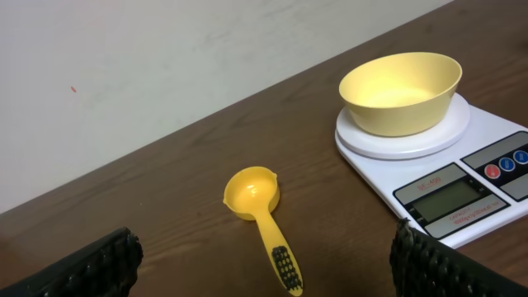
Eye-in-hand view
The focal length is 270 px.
The white scale at pixel <446, 173>: nearer than 540mm to the end effector's fingertips? Yes or no? Answer: Yes.
gripper pushed 200mm where it points... still short of the pale yellow bowl at pixel <397, 91>? Yes or no? Answer: Yes.
How far do I shift left or right to line up with the yellow scoop at pixel <252, 194>? Answer: Roughly 17mm to the left.
The pale yellow bowl at pixel <397, 91>: left or right of the hand? Answer: Looks like right.
Approach-axis distance from fingertips to the yellow scoop at pixel <252, 194>, please. Answer: 191mm forward.
